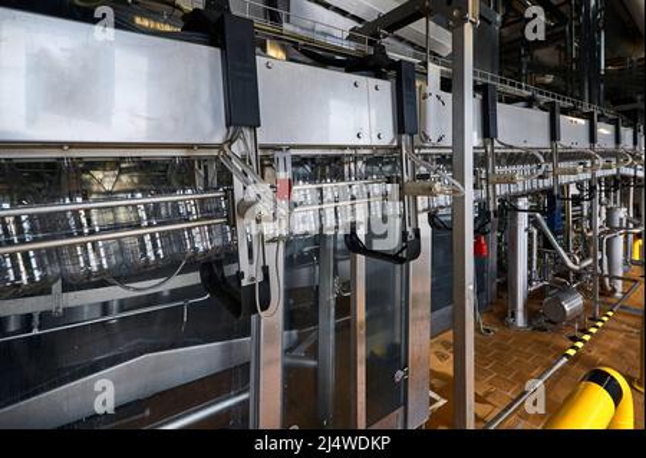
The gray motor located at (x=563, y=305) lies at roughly 2.897 metres from the camera.
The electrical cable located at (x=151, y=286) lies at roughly 1.271 metres from the camera.
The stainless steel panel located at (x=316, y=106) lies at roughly 1.237 metres from the camera.
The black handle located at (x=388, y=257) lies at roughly 1.404 metres from the camera.
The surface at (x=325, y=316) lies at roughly 2.039 metres from the camera.
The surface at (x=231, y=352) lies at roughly 2.192 metres from the camera.
